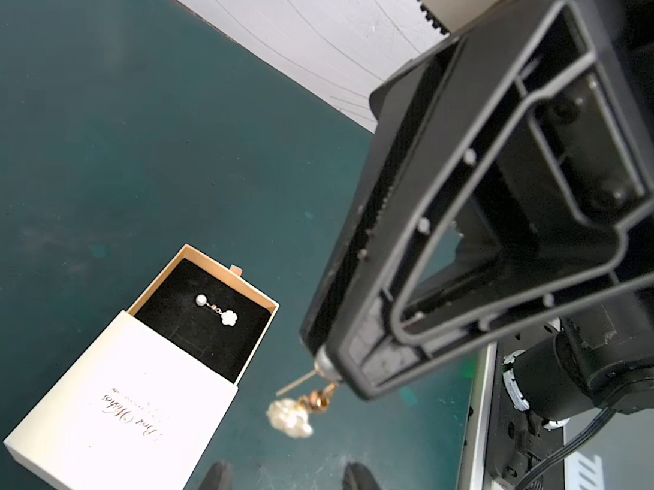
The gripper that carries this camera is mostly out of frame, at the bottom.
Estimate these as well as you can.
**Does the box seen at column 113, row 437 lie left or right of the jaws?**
Left

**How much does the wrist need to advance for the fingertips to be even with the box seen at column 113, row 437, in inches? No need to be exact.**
4in

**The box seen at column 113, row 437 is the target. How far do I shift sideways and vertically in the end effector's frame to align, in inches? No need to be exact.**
Left 4in / down 4in

